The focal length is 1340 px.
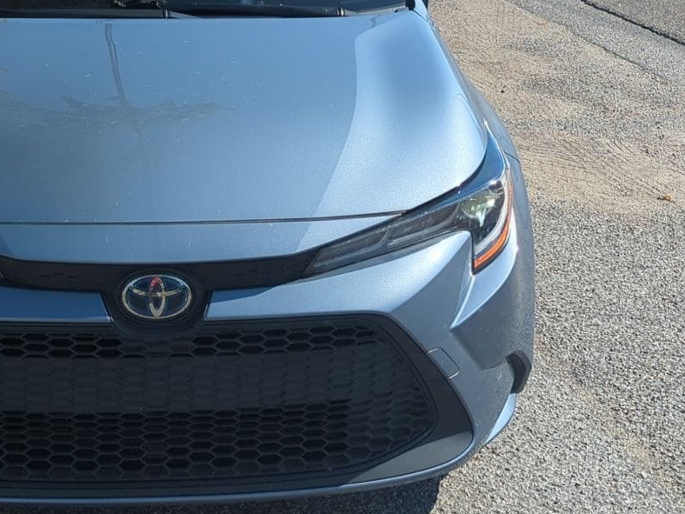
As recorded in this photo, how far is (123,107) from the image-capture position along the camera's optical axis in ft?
10.3

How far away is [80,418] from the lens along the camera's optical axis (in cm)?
279

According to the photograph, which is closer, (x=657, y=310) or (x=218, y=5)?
(x=218, y=5)

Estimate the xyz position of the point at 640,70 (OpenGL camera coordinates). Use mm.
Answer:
(1667, 1054, -7676)

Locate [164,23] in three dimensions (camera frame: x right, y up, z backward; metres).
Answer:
(-0.49, 0.65, -3.66)

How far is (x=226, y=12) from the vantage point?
3779mm

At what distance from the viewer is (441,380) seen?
295cm

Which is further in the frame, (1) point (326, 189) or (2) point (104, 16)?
(2) point (104, 16)

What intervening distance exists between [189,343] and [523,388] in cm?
104

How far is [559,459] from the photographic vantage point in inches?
141

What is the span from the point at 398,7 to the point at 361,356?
4.93 feet

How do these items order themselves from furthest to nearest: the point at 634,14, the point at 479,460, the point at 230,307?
the point at 634,14 → the point at 479,460 → the point at 230,307

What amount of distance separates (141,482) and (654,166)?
3.71m

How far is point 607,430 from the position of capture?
3.74 meters

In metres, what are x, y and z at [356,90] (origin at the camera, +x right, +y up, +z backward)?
(0.04, 0.42, -3.36)

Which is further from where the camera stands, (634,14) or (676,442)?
(634,14)

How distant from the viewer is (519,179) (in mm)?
3416

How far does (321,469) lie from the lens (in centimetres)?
295

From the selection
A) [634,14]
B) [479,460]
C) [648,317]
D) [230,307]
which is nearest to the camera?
[230,307]

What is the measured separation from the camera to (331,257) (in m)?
2.83

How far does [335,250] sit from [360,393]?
320 mm

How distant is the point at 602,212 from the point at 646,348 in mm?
1252

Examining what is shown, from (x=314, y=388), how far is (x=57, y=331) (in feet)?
1.83
